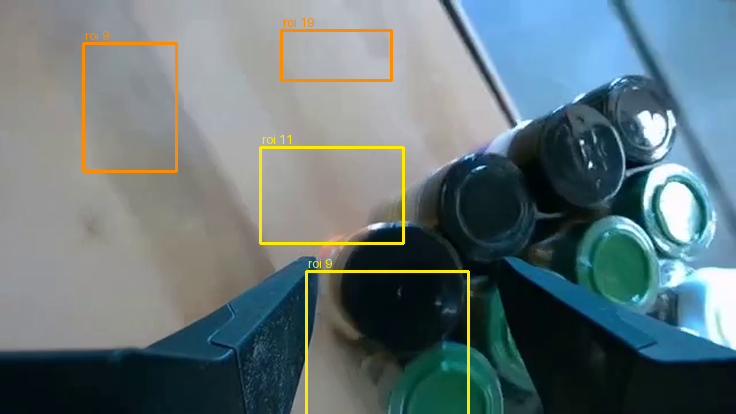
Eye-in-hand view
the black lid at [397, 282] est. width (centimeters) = 4.2
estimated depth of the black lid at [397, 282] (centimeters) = 12.4
